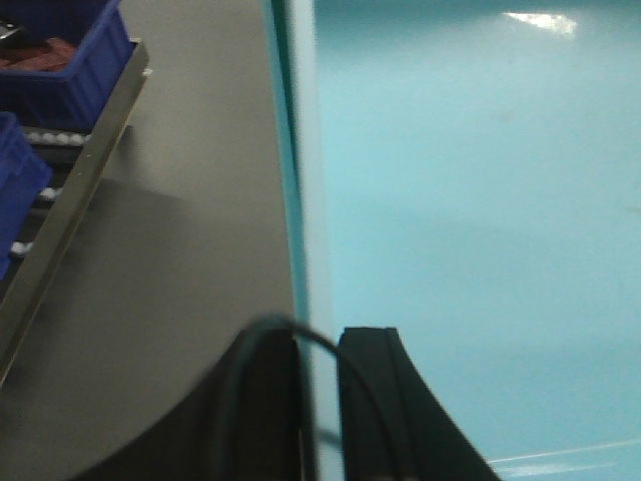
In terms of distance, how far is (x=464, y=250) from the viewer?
0.215 metres

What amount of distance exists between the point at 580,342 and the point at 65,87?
1192 mm

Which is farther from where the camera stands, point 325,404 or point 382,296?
point 382,296

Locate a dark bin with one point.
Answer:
[60,70]

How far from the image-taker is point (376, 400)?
0.081 metres

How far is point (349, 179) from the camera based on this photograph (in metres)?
0.231

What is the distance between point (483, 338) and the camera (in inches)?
8.15

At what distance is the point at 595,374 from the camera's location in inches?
8.10

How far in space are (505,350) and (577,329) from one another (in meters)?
0.033

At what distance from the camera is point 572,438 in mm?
197

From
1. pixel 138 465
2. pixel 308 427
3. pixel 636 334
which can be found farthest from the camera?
pixel 636 334

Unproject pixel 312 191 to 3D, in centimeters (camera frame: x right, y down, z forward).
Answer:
(0.1, -0.7, 12.6)

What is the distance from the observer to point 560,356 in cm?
20.6

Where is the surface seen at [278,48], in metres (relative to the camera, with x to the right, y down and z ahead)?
(-0.009, -0.053, 0.155)

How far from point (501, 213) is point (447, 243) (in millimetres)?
26

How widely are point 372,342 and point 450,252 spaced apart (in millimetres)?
129

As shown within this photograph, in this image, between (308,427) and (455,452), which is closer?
(455,452)

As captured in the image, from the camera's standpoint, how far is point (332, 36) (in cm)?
23.7
